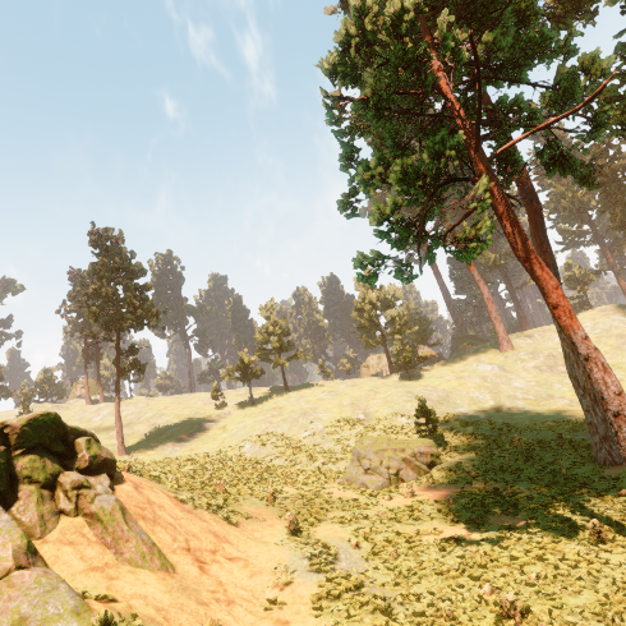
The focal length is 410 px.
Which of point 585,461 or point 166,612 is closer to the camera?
point 166,612

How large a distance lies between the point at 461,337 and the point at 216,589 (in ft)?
225

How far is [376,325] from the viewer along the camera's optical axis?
201ft

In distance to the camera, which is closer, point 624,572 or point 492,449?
point 624,572

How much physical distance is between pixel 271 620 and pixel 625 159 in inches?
2587

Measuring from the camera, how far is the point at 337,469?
92.5ft

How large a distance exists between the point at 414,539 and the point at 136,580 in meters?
10.1

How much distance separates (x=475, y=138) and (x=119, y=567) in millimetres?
18103

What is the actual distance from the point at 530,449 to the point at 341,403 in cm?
2022

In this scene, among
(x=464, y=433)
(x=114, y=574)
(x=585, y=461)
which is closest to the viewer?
(x=114, y=574)

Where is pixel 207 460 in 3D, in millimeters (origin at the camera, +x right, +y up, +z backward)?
(-9030, -12537, -33571)

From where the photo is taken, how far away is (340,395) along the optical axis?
46.9 meters

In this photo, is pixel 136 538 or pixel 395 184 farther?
pixel 395 184

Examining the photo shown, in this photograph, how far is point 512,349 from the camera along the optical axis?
56.8m

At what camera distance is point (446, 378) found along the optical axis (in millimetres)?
50672

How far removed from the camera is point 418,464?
958 inches

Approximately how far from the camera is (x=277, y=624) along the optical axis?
10.7 m

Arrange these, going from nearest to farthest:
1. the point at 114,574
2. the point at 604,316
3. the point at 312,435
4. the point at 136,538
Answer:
the point at 114,574
the point at 136,538
the point at 312,435
the point at 604,316

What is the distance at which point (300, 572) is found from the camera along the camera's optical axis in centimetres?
1305

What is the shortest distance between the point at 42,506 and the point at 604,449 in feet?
83.1

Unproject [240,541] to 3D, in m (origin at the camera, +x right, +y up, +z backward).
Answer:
(-2.75, -8.57, -14.84)

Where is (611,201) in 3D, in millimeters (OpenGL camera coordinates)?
(38495, 14395, -56943)

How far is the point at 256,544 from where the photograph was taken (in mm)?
14861
